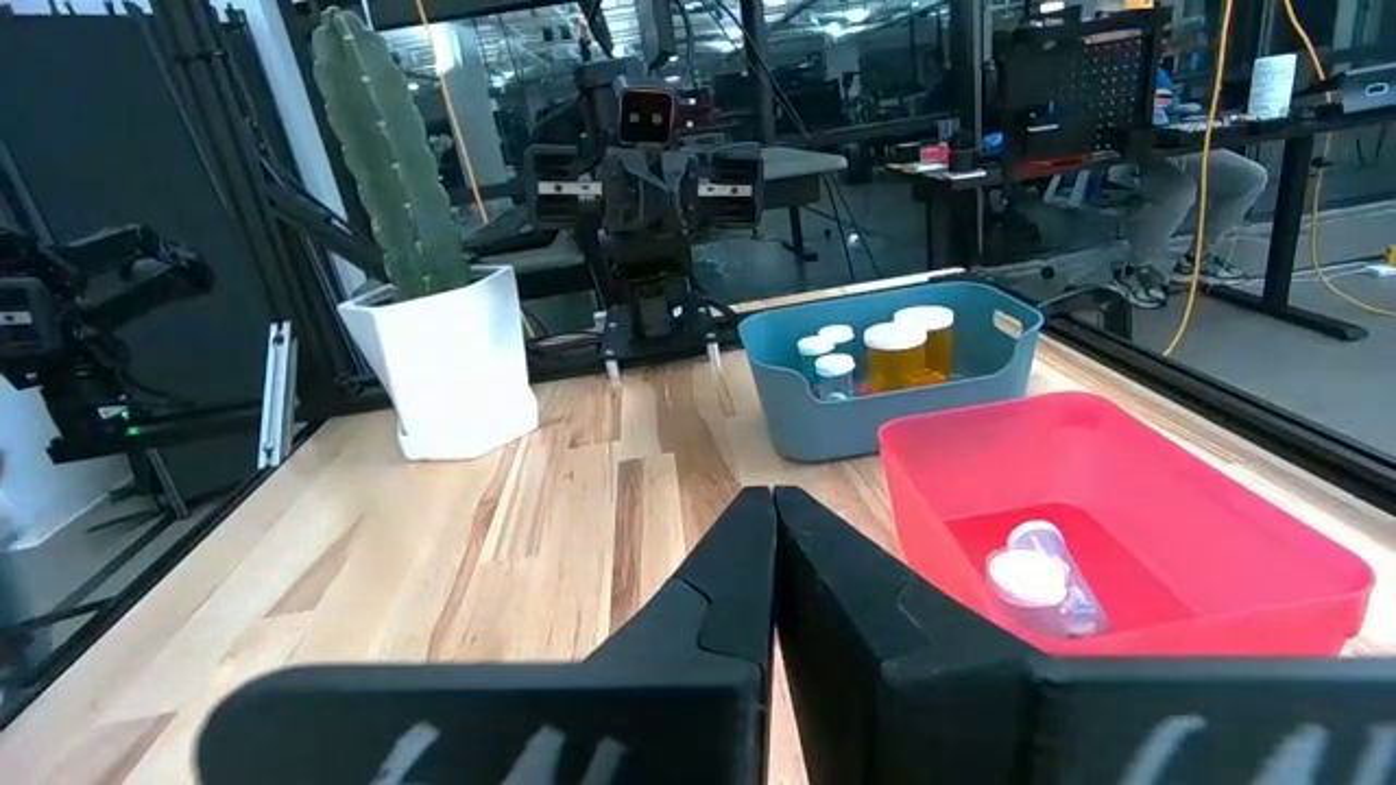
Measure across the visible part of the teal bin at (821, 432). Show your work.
Real size ≈ 18.8 cm
Opposite edges: (759, 392), (1034, 343)
Size in pixels = sqrt((1034 - 759)^2 + (392 - 343)^2) = 279 px
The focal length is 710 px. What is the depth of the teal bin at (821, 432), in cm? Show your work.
Distance = focal length * real size / size in pixels = 710 * 18.8 / 279 = 47.8 cm
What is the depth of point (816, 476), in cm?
49.0
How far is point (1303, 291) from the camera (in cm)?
303.4
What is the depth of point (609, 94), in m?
0.571
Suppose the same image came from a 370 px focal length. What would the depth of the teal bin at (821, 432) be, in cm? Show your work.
Distance = focal length * real size / size in pixels = 370 * 18.8 / 279 = 24.9 cm
